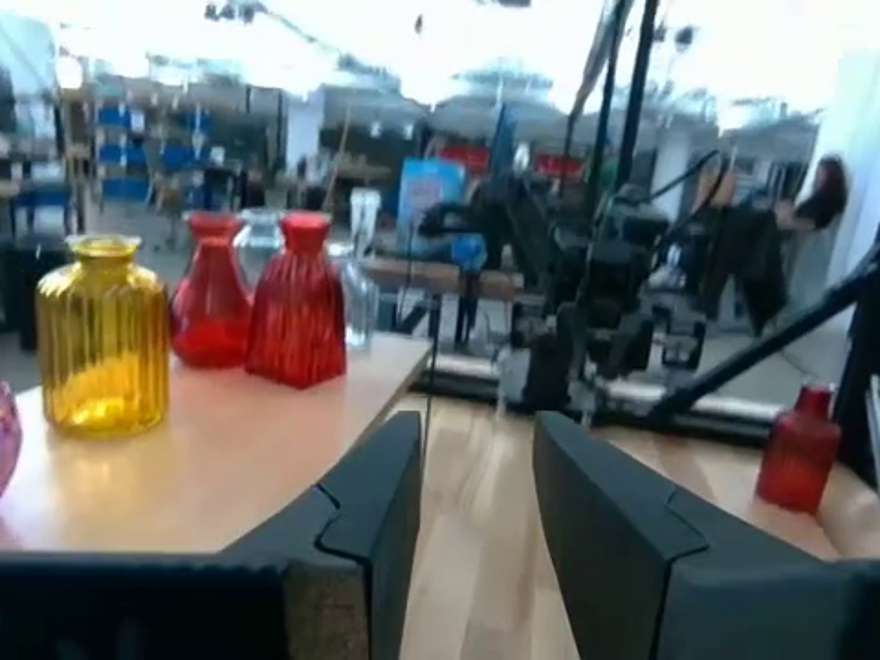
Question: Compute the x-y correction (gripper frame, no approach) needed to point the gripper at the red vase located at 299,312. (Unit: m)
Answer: left by 0.10 metres / down by 0.06 metres

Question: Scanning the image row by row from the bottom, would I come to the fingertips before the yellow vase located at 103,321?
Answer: yes

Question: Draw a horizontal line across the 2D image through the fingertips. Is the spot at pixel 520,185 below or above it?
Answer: above

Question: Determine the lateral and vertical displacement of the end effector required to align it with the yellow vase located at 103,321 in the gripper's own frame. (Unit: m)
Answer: left by 0.17 metres / down by 0.03 metres

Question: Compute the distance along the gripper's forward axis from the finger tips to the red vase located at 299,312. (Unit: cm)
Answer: approximately 28 centimetres

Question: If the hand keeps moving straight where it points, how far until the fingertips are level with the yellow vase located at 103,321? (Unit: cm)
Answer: approximately 17 centimetres

